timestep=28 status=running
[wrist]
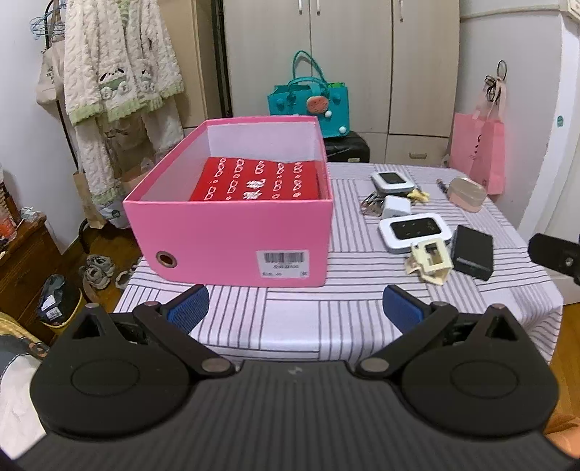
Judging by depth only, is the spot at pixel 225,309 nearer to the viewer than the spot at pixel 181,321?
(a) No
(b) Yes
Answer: a
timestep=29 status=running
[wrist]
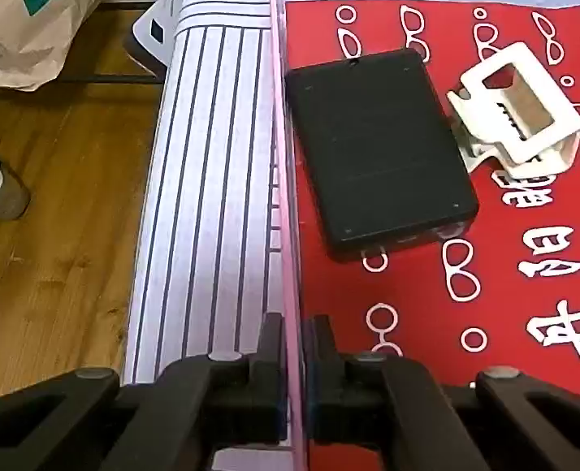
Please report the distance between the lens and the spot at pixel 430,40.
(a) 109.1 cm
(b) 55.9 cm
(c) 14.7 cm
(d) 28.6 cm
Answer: d
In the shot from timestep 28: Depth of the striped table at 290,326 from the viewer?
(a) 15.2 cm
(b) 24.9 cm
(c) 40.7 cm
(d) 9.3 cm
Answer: b
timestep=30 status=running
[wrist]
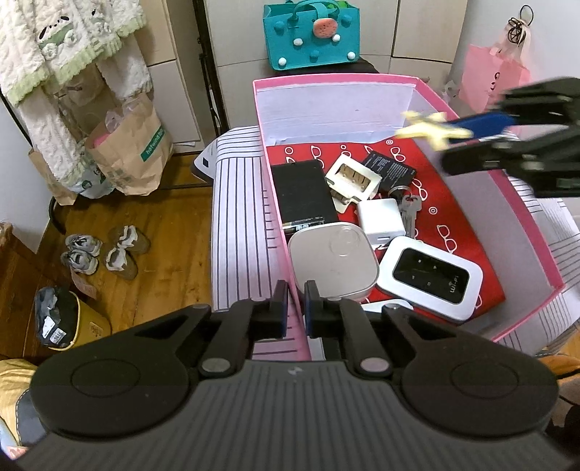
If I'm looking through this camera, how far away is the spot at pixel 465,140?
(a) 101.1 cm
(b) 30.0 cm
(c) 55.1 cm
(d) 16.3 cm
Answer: d
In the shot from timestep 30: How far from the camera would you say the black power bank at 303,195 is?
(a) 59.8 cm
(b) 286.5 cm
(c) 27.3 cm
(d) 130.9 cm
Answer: c
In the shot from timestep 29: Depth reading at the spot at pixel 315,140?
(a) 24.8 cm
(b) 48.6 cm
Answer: a
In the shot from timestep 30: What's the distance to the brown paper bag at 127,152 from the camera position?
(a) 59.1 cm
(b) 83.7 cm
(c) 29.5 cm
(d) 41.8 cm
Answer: b
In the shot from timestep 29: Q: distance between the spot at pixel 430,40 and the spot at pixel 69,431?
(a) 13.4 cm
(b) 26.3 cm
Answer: b
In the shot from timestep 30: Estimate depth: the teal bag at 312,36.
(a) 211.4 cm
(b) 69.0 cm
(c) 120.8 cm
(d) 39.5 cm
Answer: b
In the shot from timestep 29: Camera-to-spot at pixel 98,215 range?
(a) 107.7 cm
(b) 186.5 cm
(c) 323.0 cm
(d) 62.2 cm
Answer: a
